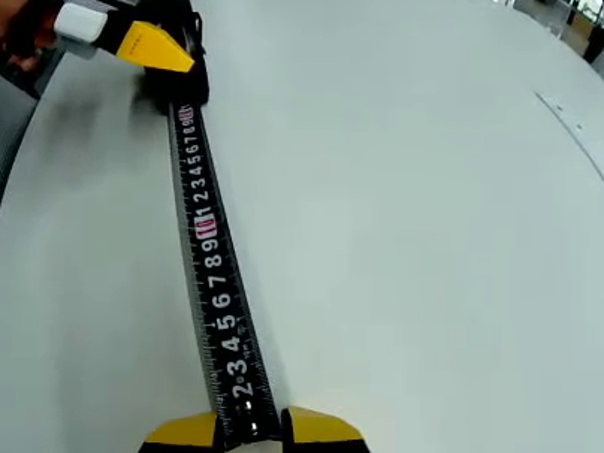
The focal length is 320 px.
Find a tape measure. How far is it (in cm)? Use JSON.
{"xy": [236, 377], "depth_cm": 11.5}
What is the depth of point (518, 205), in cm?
16.2
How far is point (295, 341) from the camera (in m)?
0.141
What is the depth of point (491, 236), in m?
0.154
